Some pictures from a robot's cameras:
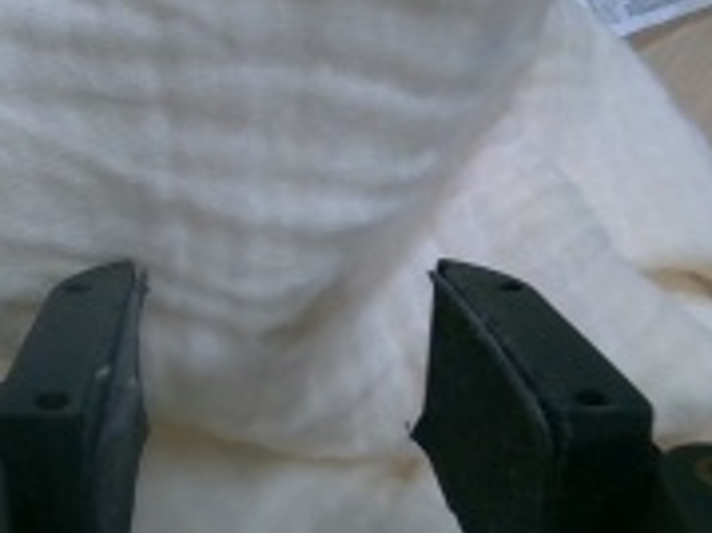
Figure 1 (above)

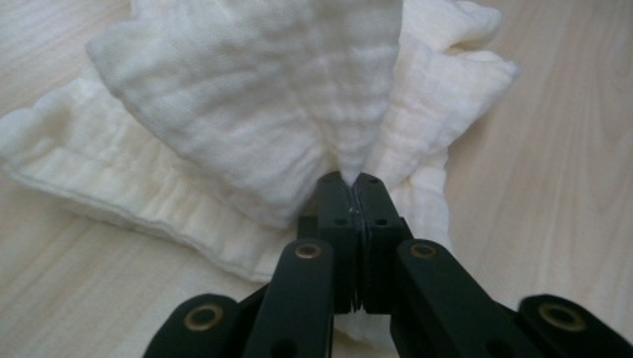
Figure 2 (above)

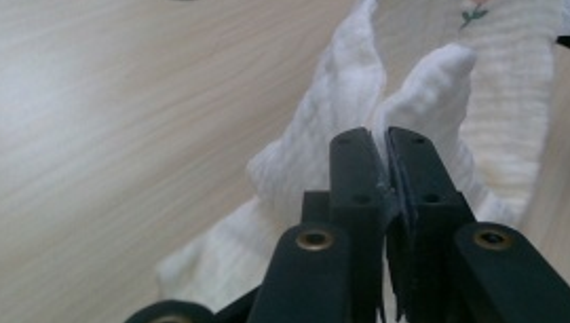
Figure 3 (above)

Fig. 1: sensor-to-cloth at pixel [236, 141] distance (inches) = 3.5
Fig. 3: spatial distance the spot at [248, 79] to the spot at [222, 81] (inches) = 0.8
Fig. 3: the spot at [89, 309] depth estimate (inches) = 9.2
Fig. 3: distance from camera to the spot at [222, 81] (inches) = 14.8
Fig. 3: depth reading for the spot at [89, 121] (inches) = 12.9
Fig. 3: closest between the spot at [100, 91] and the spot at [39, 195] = spot at [39, 195]
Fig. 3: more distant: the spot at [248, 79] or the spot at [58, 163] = spot at [248, 79]
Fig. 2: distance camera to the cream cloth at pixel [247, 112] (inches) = 3.2
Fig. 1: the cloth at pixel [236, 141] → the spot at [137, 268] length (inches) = 0.7
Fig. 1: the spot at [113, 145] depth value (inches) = 3.4
